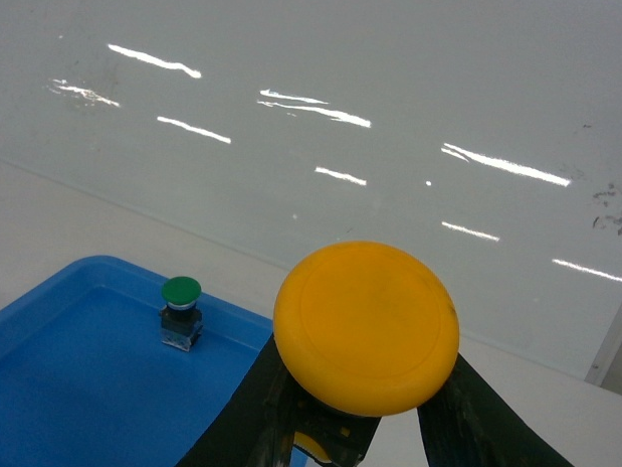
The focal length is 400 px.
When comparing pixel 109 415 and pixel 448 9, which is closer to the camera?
pixel 109 415

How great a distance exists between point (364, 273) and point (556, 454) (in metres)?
0.043

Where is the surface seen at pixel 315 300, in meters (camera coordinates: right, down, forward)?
(0.001, 0.013, 0.075)

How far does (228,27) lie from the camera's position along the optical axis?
0.564 meters

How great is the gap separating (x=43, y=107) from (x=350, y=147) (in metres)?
0.507

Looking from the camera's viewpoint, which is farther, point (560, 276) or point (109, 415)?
point (560, 276)

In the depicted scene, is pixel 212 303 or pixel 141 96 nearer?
pixel 212 303

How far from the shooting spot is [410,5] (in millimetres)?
502

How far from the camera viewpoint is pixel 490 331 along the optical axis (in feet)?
1.768

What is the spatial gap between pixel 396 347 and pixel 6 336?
0.445m

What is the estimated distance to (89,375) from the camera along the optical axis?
0.381 metres

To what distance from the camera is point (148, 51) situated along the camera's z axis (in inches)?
23.67

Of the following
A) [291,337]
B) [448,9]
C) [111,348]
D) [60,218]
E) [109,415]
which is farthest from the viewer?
[60,218]

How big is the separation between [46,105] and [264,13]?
39.2 cm

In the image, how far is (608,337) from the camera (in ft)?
1.677

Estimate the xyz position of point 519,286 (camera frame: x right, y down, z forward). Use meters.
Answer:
(0.275, 0.070, 0.526)

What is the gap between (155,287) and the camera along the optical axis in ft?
1.507

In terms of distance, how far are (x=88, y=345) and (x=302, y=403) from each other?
40.6 cm

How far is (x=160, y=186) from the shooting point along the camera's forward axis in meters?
0.626

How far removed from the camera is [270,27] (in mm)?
549

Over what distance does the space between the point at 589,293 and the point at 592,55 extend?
0.290m

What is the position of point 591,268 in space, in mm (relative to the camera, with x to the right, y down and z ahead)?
(359, 45, 506)

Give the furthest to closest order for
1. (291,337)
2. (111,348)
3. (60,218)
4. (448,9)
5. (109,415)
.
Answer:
(60,218) > (448,9) > (111,348) > (109,415) > (291,337)
